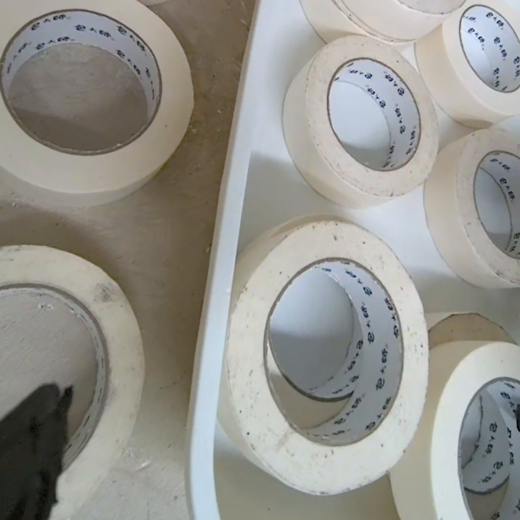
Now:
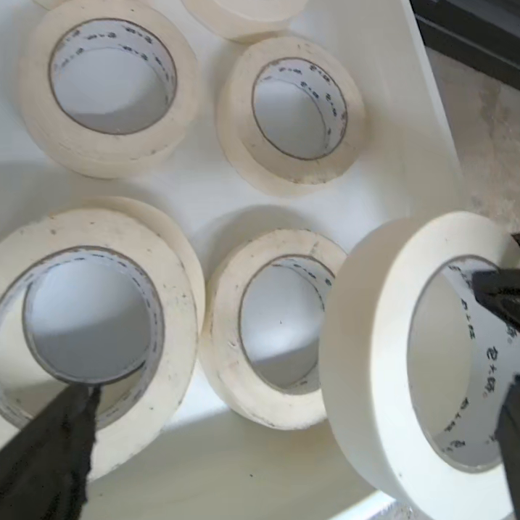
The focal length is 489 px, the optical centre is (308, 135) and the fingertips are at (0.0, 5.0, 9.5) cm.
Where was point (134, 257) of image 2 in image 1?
[390, 290]
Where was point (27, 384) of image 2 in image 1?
[271, 371]
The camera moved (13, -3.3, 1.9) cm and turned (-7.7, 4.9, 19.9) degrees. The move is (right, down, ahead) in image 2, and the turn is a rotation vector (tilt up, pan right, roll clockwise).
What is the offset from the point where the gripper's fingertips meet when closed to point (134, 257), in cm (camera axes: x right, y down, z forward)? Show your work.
Same point in image 1: (390, 290)
Lens distortion: small
With the camera's turn undone = (390, 290) rotated by (7.7, -4.9, -19.9) degrees = (381, 192)
Shift in x = 381 − 134 = 247 px
Pixels from centre = 381 − 308 = 73 px
Depth = (focal length × move right − pixels from centre × move ahead) / shift = (489 × 13 − 73 × 1.9) / 247 = (6357 − 138.7) / 247 = 6218.3 / 247 = 25.2 cm
Right of the camera ≈ -9.0 cm
Down from the camera ≈ 5.9 cm
From the fingertips = (right, down, depth) − fingertips = (-9.0, 5.9, 25.2) − (0.0, 5.0, 9.5) = (-9.0, 0.9, 15.7) cm
Between the fingers? no
